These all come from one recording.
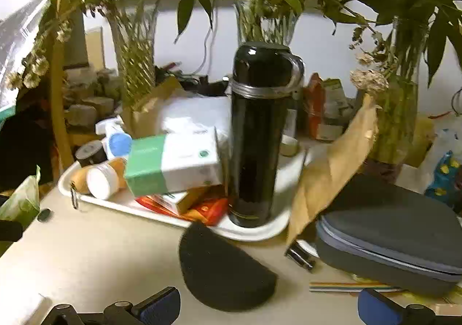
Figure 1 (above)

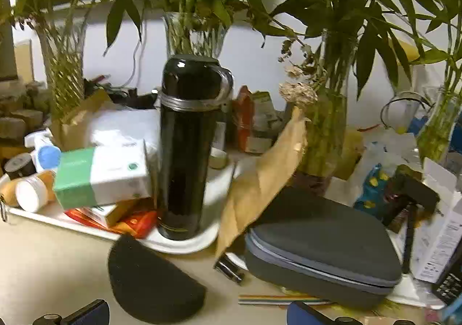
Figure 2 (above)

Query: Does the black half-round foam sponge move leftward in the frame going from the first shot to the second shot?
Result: yes
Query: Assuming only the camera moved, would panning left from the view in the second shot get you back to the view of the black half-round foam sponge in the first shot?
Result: yes
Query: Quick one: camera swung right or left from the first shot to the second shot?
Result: right
